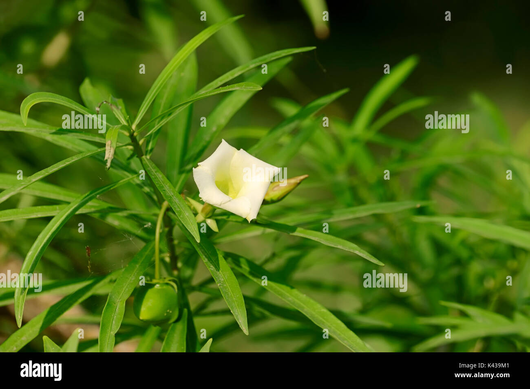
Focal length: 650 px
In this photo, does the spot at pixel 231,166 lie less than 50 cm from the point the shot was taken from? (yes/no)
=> yes
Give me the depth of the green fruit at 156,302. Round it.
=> about 37 cm
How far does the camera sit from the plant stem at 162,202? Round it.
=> about 41 cm
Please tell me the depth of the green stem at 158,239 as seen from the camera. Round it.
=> about 39 cm
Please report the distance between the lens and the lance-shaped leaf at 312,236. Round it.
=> about 38 cm
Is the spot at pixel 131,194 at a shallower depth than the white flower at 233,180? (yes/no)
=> no
